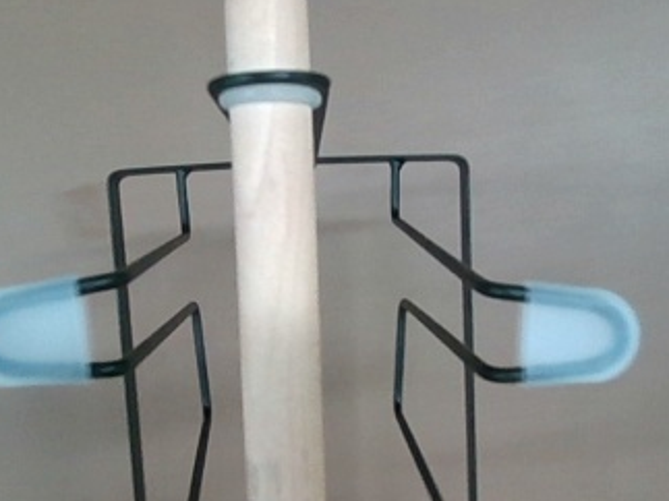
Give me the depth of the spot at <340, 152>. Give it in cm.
43.4 centimeters or so.

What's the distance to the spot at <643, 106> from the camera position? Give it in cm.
I'd say 43.5 centimeters.

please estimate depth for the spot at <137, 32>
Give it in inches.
Estimated at 17.1 inches.

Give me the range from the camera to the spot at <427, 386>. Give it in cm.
43.2 centimeters from the camera.

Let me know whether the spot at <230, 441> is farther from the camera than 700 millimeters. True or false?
False.

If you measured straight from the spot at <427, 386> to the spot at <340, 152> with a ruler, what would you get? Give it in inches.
About 5.3 inches, straight-line.

